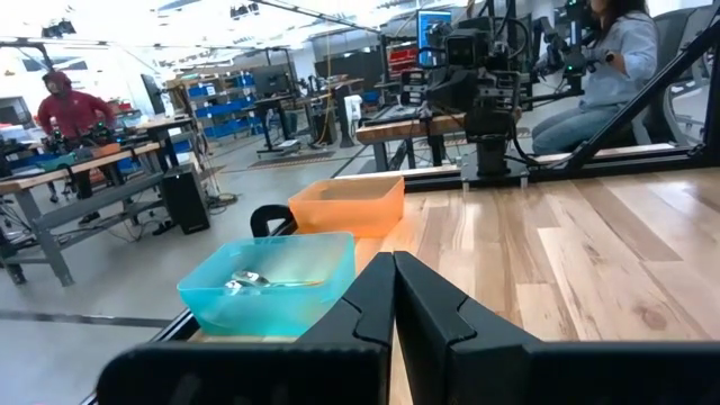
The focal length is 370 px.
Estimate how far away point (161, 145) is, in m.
3.64
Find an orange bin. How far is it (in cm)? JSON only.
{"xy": [356, 206], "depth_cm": 58.0}
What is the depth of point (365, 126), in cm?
191.1
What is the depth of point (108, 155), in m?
3.04
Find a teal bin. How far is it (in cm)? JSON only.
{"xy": [304, 262], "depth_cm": 48.5}
